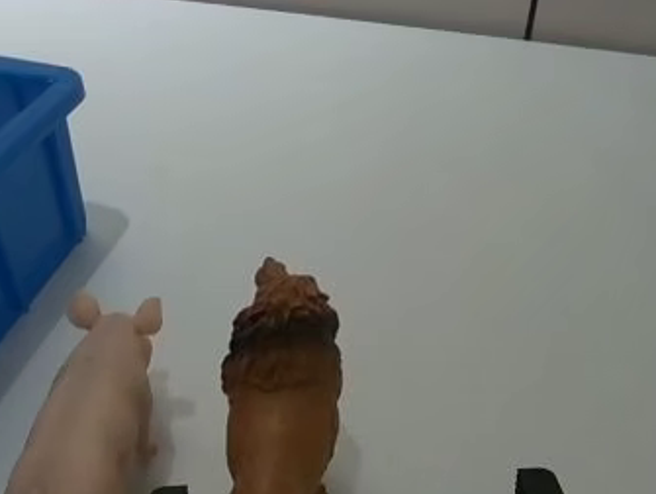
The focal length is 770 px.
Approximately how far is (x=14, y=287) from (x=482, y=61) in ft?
1.080

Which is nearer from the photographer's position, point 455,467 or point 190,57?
point 455,467

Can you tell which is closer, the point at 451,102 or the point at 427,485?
the point at 427,485

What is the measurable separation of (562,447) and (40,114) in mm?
226

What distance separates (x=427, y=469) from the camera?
0.258 meters

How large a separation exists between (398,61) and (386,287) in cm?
21.5

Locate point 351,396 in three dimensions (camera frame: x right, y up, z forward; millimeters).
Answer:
(9, -56, 284)

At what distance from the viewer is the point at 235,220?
1.212ft

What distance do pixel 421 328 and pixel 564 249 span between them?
90mm

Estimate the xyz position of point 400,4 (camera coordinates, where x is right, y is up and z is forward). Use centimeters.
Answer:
(5.0, 16.8, 54.9)

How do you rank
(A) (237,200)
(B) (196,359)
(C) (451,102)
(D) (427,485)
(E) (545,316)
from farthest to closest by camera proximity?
(C) (451,102) > (A) (237,200) > (E) (545,316) > (B) (196,359) > (D) (427,485)

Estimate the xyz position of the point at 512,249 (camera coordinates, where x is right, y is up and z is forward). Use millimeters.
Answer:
(85, -2, 357)

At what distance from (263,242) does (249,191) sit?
0.140ft

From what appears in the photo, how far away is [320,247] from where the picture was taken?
1.164 ft

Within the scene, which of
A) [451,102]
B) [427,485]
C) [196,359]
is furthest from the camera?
[451,102]

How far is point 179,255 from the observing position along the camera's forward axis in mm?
346

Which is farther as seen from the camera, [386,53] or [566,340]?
[386,53]

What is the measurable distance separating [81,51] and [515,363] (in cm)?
34.9

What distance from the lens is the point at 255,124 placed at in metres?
0.439

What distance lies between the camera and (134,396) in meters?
0.233

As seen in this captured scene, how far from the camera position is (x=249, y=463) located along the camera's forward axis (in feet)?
0.638

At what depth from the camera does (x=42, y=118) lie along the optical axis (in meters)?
0.291

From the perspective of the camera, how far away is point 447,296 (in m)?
0.330
